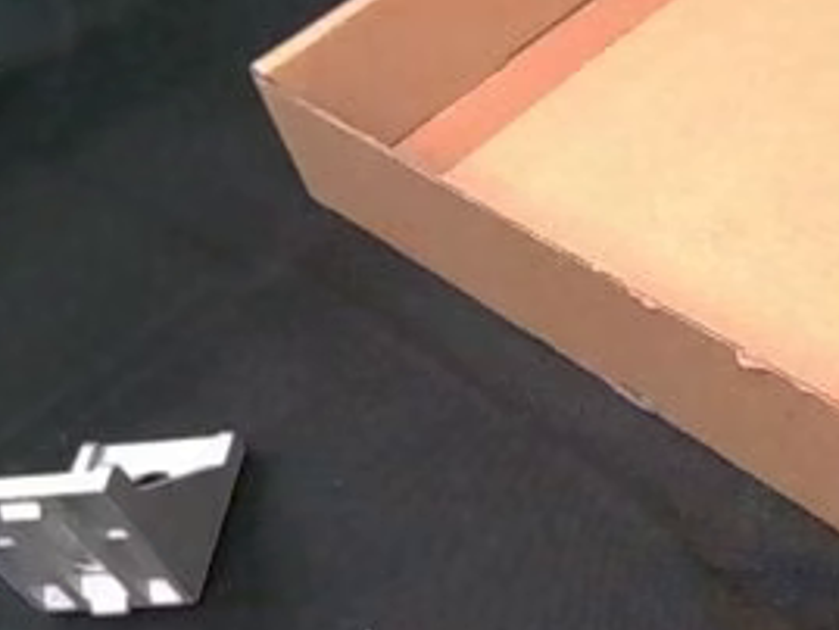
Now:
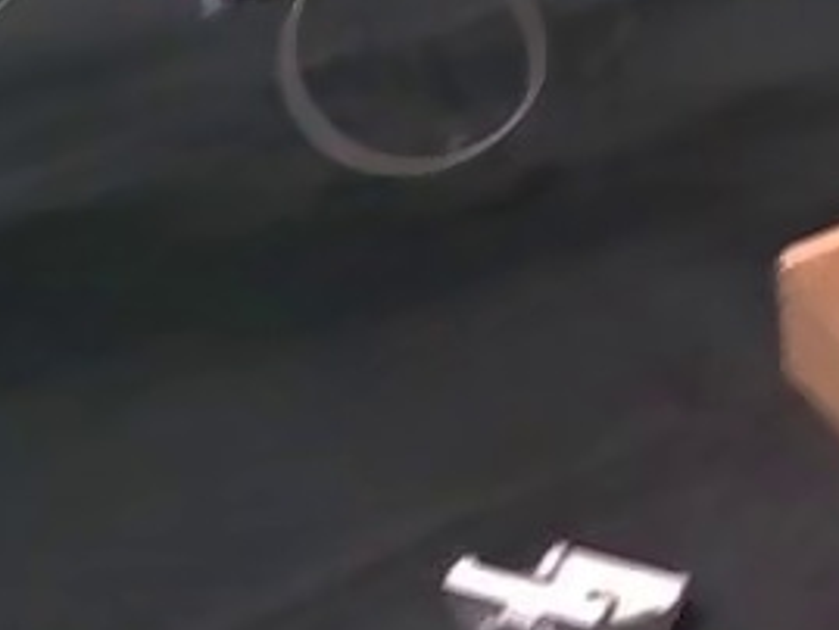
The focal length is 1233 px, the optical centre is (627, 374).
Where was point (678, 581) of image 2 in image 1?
[229, 436]
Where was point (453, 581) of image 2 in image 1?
out of view
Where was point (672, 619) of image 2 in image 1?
[231, 475]
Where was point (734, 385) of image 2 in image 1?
[260, 227]
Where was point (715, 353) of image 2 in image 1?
[235, 203]
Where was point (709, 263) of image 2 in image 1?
[212, 116]
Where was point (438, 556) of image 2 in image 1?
out of view
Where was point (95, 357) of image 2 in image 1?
out of view
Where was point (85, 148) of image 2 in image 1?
out of view
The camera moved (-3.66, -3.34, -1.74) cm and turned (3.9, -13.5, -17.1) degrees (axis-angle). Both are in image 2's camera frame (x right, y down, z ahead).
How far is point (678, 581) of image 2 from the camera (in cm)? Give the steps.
Match in image 1: (229, 436)
Lens distortion: small
Without the rotation = (229, 436) rotated by (-3.9, 13.5, 17.1) degrees = (515, 442)
Parallax in x = 515 - 678 = -163 px
Pixels from centre = 515 - 627 = -112 px
Depth = (focal length · move right - pixels from centre · move ahead) / parallax = (1233 · (-3.66) - (-112) · (-1.74)) / (-163) = (-4512.78 - 194.88) / (-163) = -4707.66 / (-163) = 28.9 cm
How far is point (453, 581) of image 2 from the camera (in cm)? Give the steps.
Match in image 1: out of view, so can't triangulate
Estimated depth ≈ 25.0 cm
